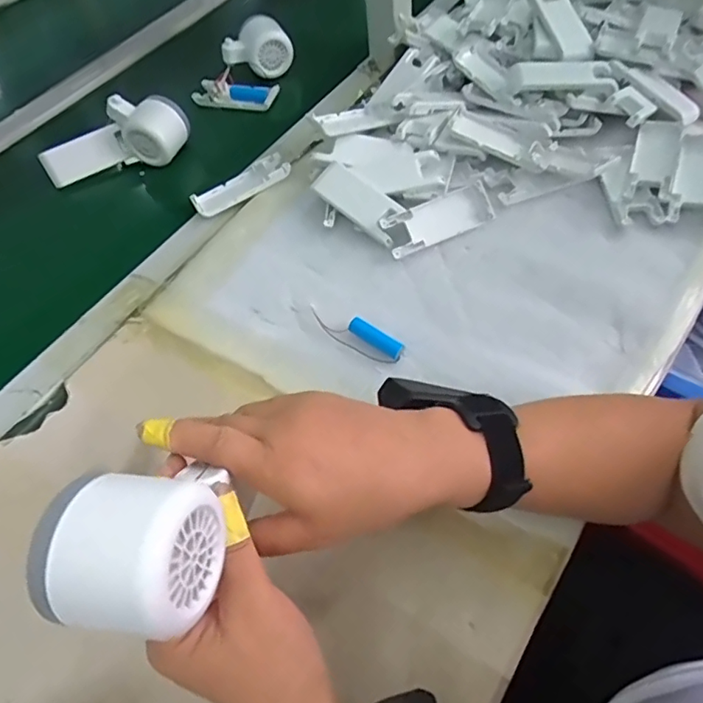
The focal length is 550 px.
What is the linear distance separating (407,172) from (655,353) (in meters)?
0.282

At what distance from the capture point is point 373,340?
1.496 feet

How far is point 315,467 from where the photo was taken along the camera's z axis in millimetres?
267

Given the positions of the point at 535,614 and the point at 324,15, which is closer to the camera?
the point at 535,614

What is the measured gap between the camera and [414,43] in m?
0.606

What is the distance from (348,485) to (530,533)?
0.172 m

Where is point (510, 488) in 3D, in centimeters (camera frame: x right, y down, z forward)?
(8.6, 7.4, 29.5)

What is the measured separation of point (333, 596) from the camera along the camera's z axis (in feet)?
1.174

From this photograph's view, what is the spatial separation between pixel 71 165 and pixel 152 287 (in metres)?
0.203

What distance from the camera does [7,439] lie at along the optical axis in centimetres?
43.4

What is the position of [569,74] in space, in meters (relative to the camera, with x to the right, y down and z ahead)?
(0.212, -0.270, 0.532)

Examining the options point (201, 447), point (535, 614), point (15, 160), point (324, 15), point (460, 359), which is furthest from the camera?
point (324, 15)

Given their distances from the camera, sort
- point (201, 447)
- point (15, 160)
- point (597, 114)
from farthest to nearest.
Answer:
point (15, 160) > point (597, 114) > point (201, 447)

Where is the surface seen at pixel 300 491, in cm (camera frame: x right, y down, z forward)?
(-2.5, 6.8, 26.6)

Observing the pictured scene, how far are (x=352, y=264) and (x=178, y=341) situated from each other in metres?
0.172

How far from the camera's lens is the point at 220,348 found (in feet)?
1.540

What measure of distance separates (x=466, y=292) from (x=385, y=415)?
0.728ft

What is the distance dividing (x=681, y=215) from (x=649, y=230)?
3.3cm

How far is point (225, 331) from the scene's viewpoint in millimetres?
478

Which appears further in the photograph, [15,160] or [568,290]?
[15,160]

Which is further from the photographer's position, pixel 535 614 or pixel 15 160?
pixel 15 160

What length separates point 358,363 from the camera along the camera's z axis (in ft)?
1.487

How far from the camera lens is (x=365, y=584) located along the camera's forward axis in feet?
1.185
